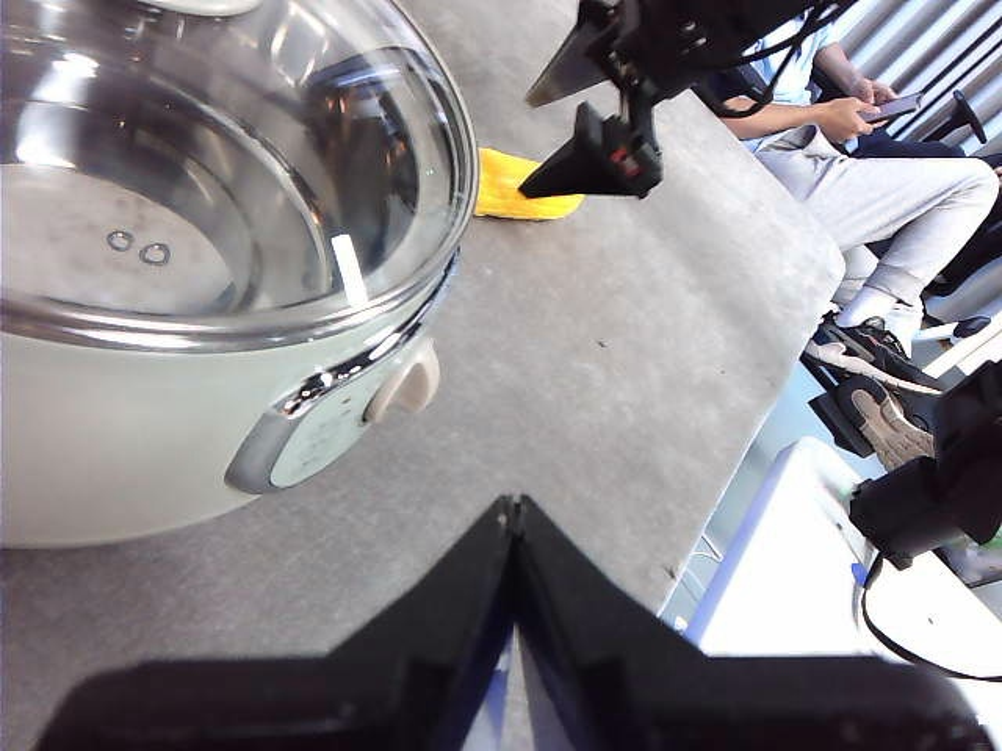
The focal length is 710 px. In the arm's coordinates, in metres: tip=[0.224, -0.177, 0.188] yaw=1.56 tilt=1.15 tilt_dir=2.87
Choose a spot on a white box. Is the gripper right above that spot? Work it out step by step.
White box: at (783, 612)
Where the gripper would land: (264, 750)
Offset right in the image ≈ 0.292 m
Offset up in the image ≈ 0.111 m
Image right, in the arm's axes = (cos(yaw), sin(yaw)) = (cos(1.56), sin(1.56)) = (0.011, 1.000)
Image up, in the arm's axes = (-sin(yaw), cos(yaw)) = (-1.000, 0.011)
Move = offset right · image right + offset up · image up = 0.292 · (0.011, 1.000) + 0.111 · (-1.000, 0.011) = (-0.108, 0.293) m
New position = tip + move = (0.224, -0.177) + (-0.108, 0.293) = (0.116, 0.116) m
Length of the move = √((-0.108)² + 0.293²) = 0.312 m
Lined up (within 0.02 m)? 0.312 ≥ 0.02, so no
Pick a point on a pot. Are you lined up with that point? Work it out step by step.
Pot: at (141, 456)
Where the gripper would land: (264, 750)
Offset right in the image ≈ -0.067 m
Offset up in the image ≈ 0.045 m
Image right, in the arm's axes = (cos(yaw), sin(yaw)) = (cos(1.56), sin(1.56)) = (0.011, 1.000)
Image up, in the arm's axes = (-sin(yaw), cos(yaw)) = (-1.000, 0.011)
Move = offset right · image right + offset up · image up = -0.067 · (0.011, 1.000) + 0.045 · (-1.000, 0.011) = (-0.046, -0.067) m
New position = tip + move = (0.224, -0.177) + (-0.046, -0.067) = (0.178, -0.244) m
Length of the move = √((-0.046)² + (-0.067)²) = 0.081 m
Lined up (within 0.02 m)? 0.081 ≥ 0.02, so no
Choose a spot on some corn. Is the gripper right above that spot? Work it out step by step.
Corn: at (506, 185)
Where the gripper would land: (264, 750)
Offset right in the image ≈ 0.075 m
Offset up in the image ≈ 0.353 m
Image right, in the arm's axes = (cos(yaw), sin(yaw)) = (cos(1.56), sin(1.56)) = (0.011, 1.000)
Image up, in the arm's axes = (-sin(yaw), cos(yaw)) = (-1.000, 0.011)
Move = offset right · image right + offset up · image up = 0.075 · (0.011, 1.000) + 0.353 · (-1.000, 0.011) = (-0.352, 0.079) m
New position = tip + move = (0.224, -0.177) + (-0.352, 0.079) = (-0.128, -0.098) m
Length of the move = √((-0.352)² + 0.079²) = 0.361 m
Lined up (within 0.02 m)? 0.361 ≥ 0.02, so no
